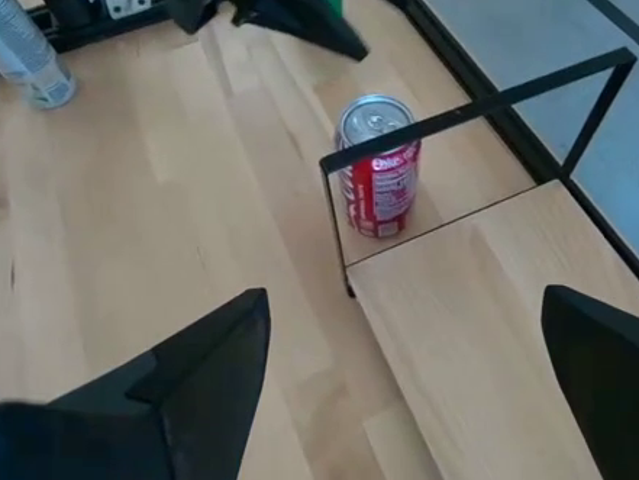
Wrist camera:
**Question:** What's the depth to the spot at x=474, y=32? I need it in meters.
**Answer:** 1.672 m

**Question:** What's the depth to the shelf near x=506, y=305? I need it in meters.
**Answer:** 0.336 m

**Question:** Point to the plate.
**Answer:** I can't see the plate here.

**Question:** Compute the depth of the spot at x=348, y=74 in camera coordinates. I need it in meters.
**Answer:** 0.525 m

